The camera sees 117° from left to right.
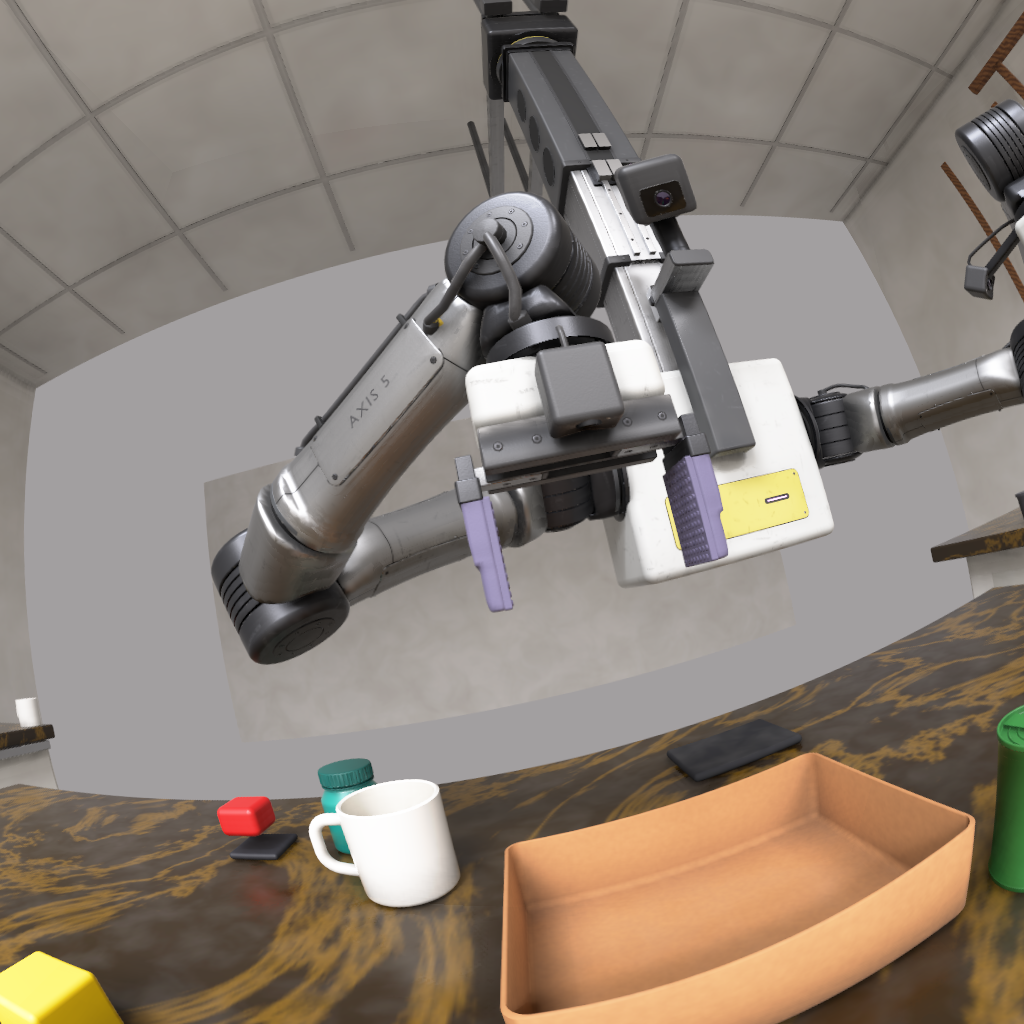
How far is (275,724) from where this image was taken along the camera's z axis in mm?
5019

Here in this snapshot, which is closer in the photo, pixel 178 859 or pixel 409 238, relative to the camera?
pixel 178 859

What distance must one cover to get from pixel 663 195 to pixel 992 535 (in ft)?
4.231

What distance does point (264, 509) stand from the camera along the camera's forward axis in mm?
309

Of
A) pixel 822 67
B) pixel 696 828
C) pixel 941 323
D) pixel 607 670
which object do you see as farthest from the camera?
pixel 607 670

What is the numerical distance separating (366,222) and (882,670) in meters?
2.923

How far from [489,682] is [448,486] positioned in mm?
2195

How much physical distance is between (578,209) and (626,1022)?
97.2cm

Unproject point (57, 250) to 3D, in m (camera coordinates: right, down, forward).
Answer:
(-2.431, -1.399, 1.632)

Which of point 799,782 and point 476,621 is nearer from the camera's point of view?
point 799,782

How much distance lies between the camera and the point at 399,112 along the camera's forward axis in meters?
1.726

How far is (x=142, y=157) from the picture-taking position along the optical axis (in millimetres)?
1425

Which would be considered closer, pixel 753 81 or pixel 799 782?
pixel 799 782

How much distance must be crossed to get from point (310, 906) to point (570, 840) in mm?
228

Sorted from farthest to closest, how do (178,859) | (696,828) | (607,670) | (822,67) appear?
(607,670)
(822,67)
(178,859)
(696,828)

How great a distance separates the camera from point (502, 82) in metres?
0.913

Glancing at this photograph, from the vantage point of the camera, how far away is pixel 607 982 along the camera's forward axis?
179 millimetres

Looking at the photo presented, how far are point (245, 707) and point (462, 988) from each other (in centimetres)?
611.2

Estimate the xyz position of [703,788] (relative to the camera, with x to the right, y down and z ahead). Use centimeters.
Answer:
(18.4, 26.6, 40.9)

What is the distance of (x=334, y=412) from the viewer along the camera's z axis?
0.304 meters

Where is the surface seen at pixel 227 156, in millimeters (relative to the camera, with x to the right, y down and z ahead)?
(-1313, -1641, 1646)

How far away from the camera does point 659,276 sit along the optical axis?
0.617 metres

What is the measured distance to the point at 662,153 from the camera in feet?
7.296
